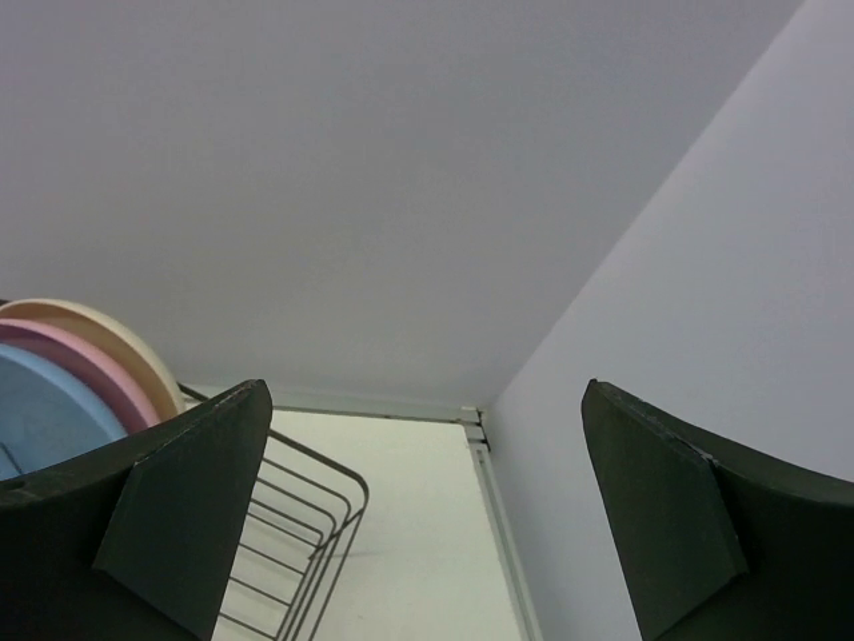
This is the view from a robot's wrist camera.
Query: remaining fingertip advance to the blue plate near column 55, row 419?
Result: 111 mm forward.
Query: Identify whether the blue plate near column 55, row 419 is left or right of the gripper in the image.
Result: I'm going with left.
